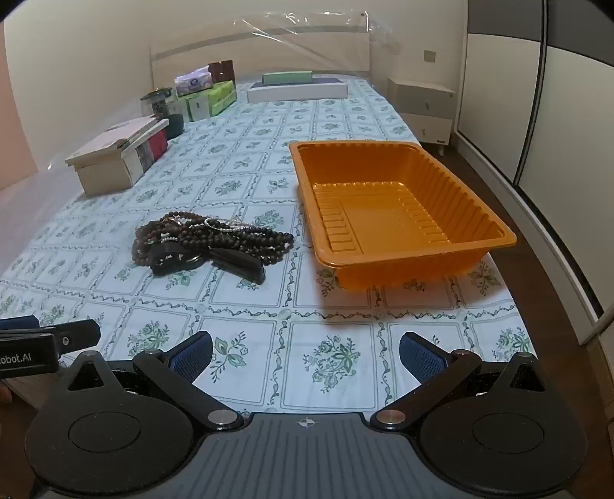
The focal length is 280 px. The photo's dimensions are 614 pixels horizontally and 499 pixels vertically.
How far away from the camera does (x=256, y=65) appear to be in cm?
153.6

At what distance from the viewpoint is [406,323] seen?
239 mm

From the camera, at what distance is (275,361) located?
0.219 metres

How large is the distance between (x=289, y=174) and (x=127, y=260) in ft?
0.932

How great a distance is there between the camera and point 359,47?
140.4 centimetres

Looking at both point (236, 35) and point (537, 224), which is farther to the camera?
point (236, 35)

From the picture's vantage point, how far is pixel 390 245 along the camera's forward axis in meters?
0.316

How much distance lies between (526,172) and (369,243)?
129.2 centimetres

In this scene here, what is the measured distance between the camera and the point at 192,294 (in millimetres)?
278

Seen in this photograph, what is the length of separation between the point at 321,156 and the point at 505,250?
1045 mm

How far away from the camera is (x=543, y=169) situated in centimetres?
88.5

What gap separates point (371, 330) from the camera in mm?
236

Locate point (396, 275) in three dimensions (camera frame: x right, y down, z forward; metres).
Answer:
(0.085, 0.008, 0.256)

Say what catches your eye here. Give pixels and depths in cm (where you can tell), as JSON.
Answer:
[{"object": "wardrobe", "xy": [537, 115]}, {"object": "nightstand", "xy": [420, 111], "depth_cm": 145.8}]

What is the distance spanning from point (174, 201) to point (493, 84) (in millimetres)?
1724

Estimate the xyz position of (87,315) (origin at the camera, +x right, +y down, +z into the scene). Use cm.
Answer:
(-24.7, 5.5, 25.4)

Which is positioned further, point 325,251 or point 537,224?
point 537,224

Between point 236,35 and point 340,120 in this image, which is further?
point 236,35
